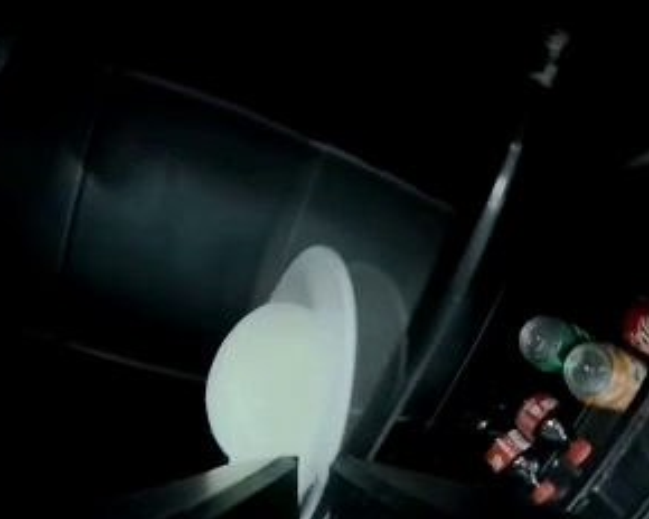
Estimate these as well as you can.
(1) dist pixel (379, 211) to pixel (444, 406), in cm?
Solution: 29.3 cm
(2) Which object has the greater depth, pixel (444, 406) or pixel (379, 211)?
Solution: Pixel (444, 406)
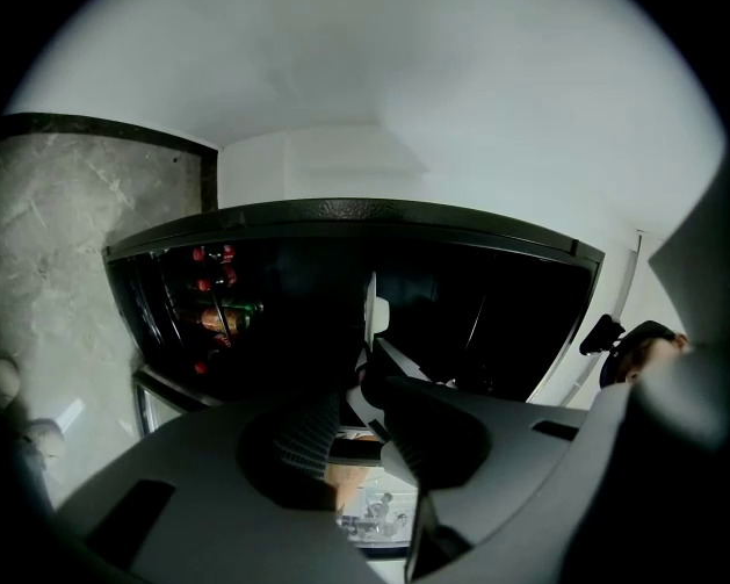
(3) dist pixel (404, 179) to the cans at pixel (216, 314), in cm?
Solution: 64.9 cm
(4) Which object has the greater depth, the cans at pixel (216, 314) or pixel (383, 189)?
Solution: Pixel (383, 189)
